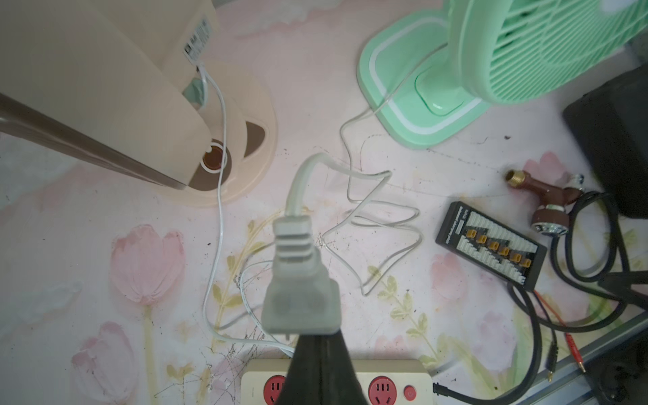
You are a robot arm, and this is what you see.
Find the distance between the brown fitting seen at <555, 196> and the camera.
13.1 inches.
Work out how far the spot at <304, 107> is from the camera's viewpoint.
14.7 inches.
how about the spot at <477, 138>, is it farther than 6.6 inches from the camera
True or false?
True.
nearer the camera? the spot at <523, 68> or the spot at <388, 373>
The spot at <523, 68>.
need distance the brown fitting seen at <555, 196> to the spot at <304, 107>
15.7 inches.
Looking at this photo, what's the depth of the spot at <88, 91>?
3.7 inches.
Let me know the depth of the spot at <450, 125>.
13.8 inches.
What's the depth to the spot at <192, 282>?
13.2 inches.
